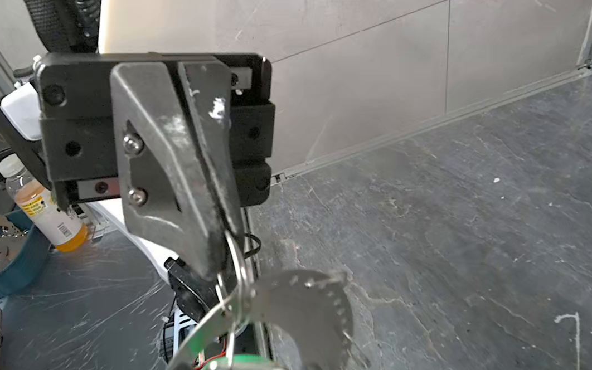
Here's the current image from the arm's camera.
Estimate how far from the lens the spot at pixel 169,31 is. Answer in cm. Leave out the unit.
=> 15
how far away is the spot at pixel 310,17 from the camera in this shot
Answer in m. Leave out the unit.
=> 0.63
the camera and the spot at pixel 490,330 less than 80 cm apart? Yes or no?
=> Yes.
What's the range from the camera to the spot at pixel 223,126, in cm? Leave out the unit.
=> 12
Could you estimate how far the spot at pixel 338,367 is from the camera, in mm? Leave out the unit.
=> 121
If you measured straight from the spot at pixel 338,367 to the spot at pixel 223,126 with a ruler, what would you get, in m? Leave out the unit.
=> 0.08
